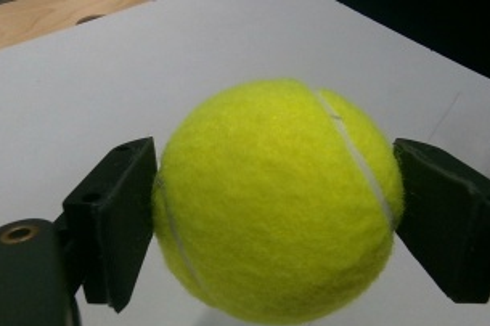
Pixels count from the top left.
How wide must the gripper open to fit around the tennis ball? No need to be exact.
Around 6 centimetres.
Estimate the camera's range to the tennis ball. No need to be exact.
Around 8 centimetres.
